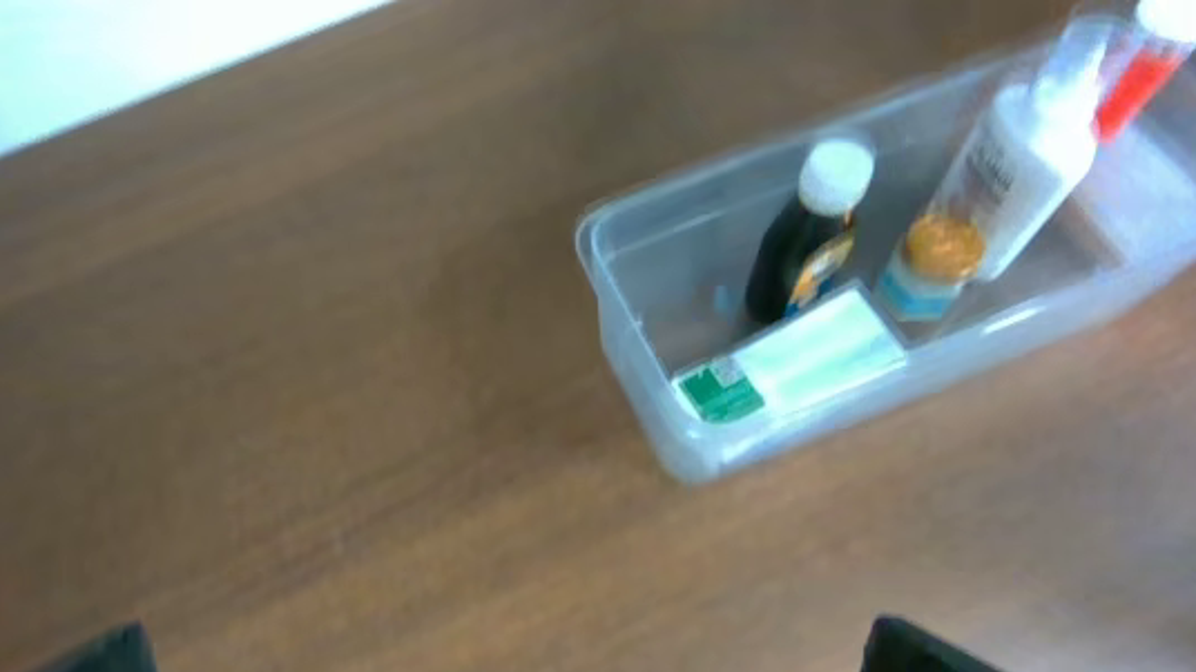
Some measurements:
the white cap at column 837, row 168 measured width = 3.0 cm.
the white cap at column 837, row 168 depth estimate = 33.6 cm.
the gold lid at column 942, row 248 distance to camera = 38.2 cm.
